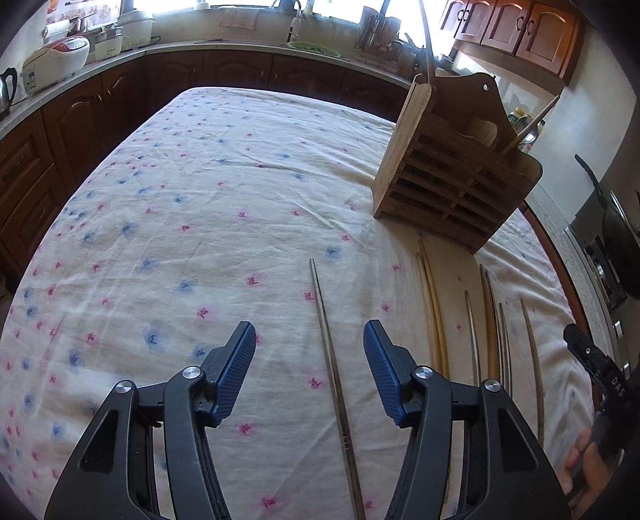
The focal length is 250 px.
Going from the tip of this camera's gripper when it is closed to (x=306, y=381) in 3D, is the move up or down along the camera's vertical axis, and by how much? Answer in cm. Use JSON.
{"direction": "down", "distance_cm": 3.2}

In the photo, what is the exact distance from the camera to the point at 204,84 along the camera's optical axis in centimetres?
92.3

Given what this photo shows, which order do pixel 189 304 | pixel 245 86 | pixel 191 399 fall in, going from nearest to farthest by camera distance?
1. pixel 191 399
2. pixel 189 304
3. pixel 245 86

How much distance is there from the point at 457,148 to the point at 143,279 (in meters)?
0.257

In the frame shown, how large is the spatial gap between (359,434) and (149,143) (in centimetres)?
35.3

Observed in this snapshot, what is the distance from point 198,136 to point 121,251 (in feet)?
0.614

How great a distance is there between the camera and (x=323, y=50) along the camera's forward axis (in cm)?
98.0

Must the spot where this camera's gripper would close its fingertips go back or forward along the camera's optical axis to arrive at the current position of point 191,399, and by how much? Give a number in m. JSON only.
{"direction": "back", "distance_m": 0.068}

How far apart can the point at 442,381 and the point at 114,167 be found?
12.74 inches

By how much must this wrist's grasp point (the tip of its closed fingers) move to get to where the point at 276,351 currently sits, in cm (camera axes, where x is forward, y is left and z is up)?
(0.5, 1.8, -1.7)

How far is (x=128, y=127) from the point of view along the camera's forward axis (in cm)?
87.3

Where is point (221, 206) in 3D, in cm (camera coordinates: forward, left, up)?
(19.3, 7.2, 4.7)

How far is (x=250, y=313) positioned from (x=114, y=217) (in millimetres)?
147

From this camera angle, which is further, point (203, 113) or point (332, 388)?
point (203, 113)

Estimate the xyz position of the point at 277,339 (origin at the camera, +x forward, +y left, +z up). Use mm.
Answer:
(140, 18, -45)

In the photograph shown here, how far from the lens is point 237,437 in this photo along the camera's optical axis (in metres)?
0.101

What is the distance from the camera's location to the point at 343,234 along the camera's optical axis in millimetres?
206

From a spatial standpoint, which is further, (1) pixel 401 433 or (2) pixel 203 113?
(2) pixel 203 113

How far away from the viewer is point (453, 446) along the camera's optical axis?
0.114 metres

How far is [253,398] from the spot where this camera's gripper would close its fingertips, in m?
0.050

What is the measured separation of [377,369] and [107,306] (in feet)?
0.533

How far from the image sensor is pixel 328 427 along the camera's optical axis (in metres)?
0.115

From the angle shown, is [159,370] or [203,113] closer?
[159,370]

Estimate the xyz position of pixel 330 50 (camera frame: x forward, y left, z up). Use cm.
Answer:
(100.2, -12.7, 119.0)

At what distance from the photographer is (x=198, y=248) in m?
0.164

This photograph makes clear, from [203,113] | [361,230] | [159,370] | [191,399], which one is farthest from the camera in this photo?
[203,113]

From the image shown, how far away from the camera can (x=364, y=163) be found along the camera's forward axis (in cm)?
29.6
